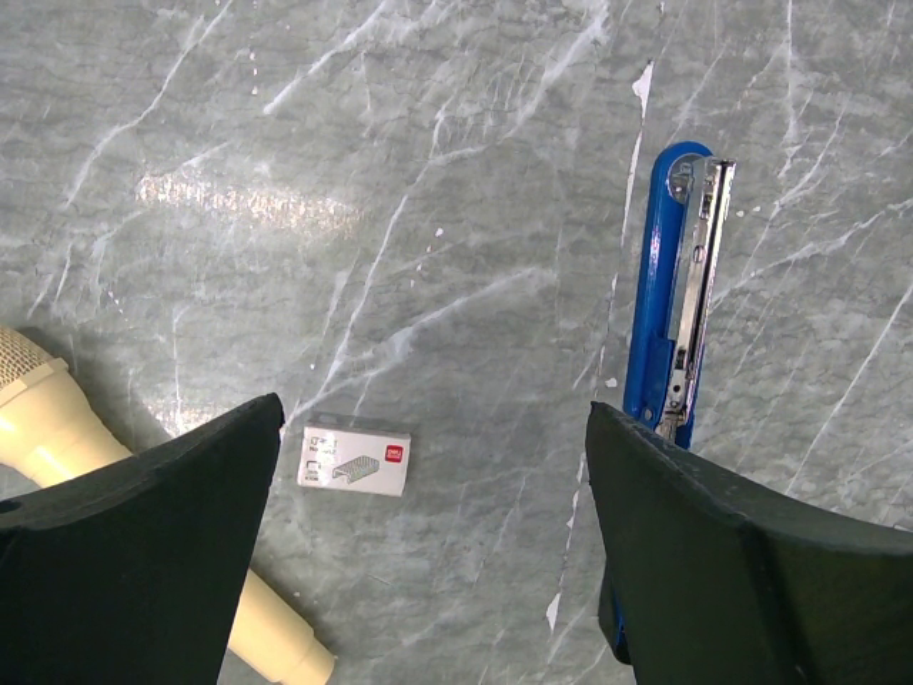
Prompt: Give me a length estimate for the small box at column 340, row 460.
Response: 5.3 centimetres

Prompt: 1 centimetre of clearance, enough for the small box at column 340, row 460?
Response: No

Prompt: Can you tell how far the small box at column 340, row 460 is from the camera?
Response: 28.1 centimetres

